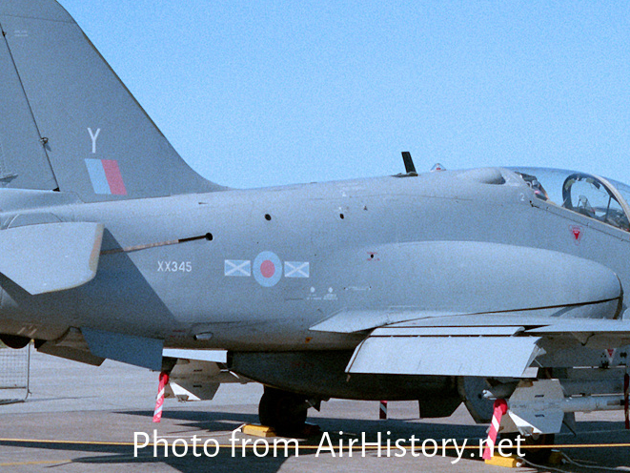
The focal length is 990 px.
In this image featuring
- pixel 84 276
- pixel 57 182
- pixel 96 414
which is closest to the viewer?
pixel 84 276

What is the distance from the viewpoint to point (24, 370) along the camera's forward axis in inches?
810

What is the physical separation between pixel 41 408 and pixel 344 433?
4.91 meters

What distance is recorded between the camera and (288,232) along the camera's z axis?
393 inches

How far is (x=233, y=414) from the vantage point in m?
14.4

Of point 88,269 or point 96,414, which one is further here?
point 96,414

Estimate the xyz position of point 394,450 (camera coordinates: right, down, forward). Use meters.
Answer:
(0.89, 2.40, 11.17)

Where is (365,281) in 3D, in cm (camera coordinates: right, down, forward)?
(52, 47, 1021)

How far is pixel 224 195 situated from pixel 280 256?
0.87 metres

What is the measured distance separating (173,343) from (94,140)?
2432 millimetres

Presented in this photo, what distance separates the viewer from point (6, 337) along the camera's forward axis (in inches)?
385

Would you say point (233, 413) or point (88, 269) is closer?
point (88, 269)

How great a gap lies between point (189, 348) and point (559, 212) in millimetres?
4398

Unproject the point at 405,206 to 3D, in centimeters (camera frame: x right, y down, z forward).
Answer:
(97, -32, 1061)

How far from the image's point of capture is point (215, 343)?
988cm

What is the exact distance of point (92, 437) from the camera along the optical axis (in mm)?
11886

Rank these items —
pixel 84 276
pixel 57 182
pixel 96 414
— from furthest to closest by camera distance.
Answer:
pixel 96 414, pixel 57 182, pixel 84 276

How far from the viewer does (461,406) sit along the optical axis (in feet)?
51.6

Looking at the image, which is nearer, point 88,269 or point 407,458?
point 88,269

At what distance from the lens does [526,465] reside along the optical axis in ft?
32.8

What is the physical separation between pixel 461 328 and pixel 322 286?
5.10ft

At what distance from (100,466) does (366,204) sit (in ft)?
12.3

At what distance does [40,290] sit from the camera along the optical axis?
8.17 m
